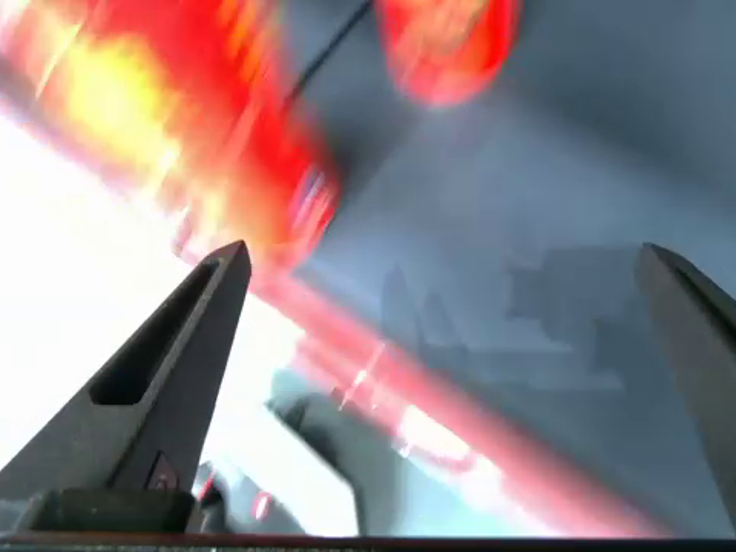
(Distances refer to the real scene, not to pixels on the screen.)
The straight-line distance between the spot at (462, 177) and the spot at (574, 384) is 11.3 cm.
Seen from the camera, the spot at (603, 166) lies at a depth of 24.7 cm.
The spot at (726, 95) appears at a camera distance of 25.0 cm.
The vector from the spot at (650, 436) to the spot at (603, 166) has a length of 12.9 cm.
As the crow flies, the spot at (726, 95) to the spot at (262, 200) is 24.1 cm.
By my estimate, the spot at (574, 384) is 21.5 cm from the camera.
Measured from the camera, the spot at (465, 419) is 21.9 cm away.
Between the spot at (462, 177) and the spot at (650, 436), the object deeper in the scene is the spot at (462, 177).
